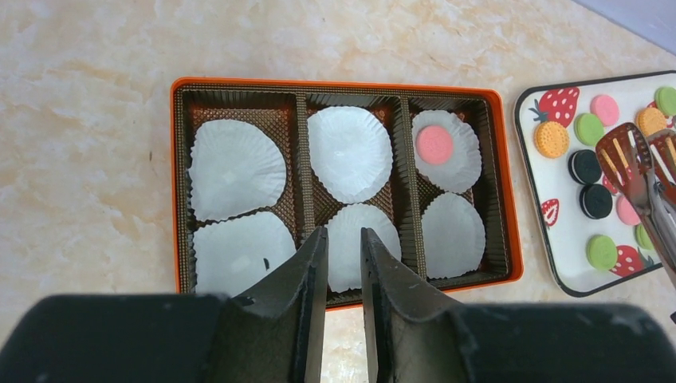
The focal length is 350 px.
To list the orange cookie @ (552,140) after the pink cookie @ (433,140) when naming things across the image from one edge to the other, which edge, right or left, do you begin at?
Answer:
Left
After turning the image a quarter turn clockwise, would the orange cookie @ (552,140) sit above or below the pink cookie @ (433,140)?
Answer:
Below
